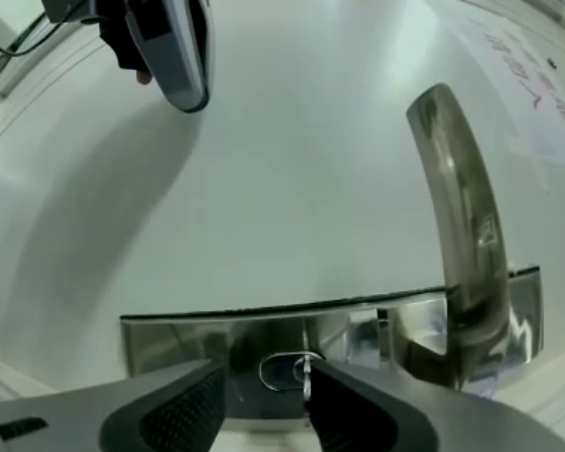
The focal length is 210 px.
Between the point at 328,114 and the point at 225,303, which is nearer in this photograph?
the point at 225,303

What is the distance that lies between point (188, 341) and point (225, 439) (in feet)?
0.221

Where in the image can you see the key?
[307,384]

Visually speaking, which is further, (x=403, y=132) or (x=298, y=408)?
(x=403, y=132)

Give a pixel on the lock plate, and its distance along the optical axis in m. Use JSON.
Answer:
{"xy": [175, 340], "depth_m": 0.117}

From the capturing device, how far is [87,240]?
14.4 centimetres

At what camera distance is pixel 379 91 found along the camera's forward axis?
165 mm

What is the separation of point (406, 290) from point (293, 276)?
0.243 ft

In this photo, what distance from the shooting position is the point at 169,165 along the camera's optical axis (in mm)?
156

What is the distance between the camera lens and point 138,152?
6.35 inches

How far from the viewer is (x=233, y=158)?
6.15 inches

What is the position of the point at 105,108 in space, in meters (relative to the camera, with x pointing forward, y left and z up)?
(0.181, 0.188, 0.137)

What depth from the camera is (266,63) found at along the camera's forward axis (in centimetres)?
17.8

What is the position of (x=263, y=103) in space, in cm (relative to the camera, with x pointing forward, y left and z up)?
(16.8, 1.4, 10.1)

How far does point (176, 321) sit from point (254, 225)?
0.084 m

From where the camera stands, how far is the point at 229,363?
0.110 m

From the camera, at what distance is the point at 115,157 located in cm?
16.2

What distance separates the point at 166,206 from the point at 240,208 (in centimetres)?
5.8

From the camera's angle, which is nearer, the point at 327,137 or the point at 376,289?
the point at 376,289
